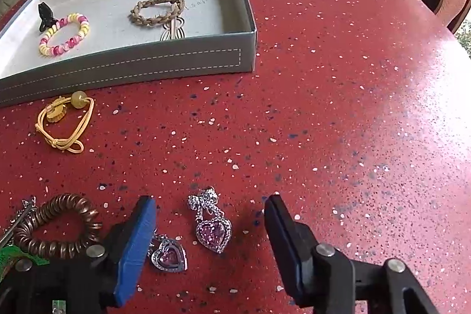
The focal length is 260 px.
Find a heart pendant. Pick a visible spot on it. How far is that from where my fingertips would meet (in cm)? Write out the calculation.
Where the fingertips would meet: pixel (210, 208), depth ≈ 12.9 cm
Heart pendant: pixel (214, 233), depth ≈ 12.1 cm
Ahead = object depth - fingertip depth = 12.1 - 12.9 = -0.8 cm
Right of the fingertips ≈ 0.2 cm
Down from the fingertips ≈ 1.1 cm
Distance = √(ahead² + right² + down²) = √((-0.8)² + 0.2² + 1.1²) = 1.4 cm
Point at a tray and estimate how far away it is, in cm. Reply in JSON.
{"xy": [120, 52], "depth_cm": 15.9}
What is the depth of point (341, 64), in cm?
18.6
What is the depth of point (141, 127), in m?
0.167
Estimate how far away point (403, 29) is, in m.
0.217
